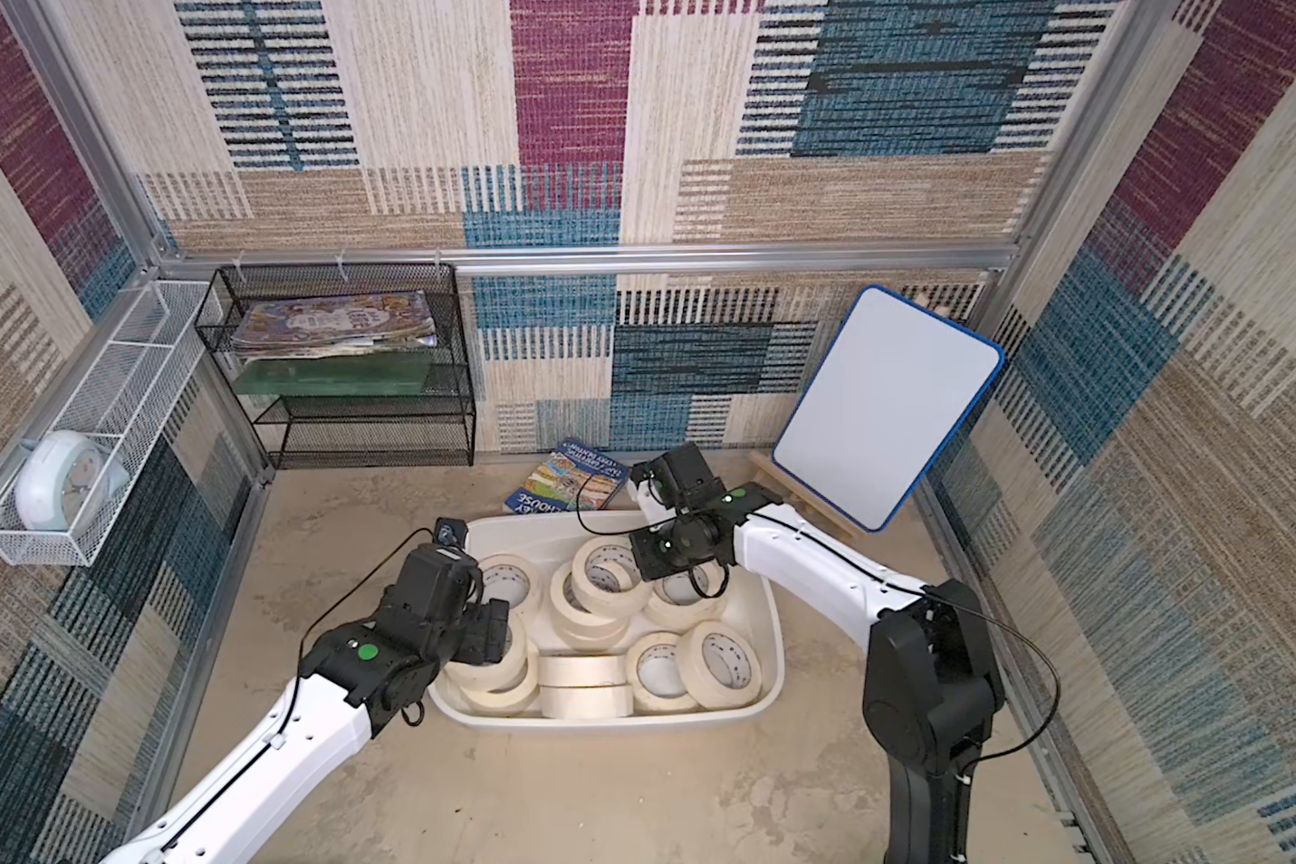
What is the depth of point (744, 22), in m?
0.760
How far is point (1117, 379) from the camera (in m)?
0.822
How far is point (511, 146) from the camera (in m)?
0.862
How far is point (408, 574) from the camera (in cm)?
58.8
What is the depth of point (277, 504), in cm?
120.2
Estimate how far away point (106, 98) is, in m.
0.812
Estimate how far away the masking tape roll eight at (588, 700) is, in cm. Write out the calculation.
Physical span ≈ 11.7 cm
Edges: (541, 700), (635, 700)
Span in pixels = 635 - 541 = 94 px
Focal length ≈ 690 px
Depth = focal length × physical span / span in pixels = 690 × 11.7 / 94 = 85.9 cm
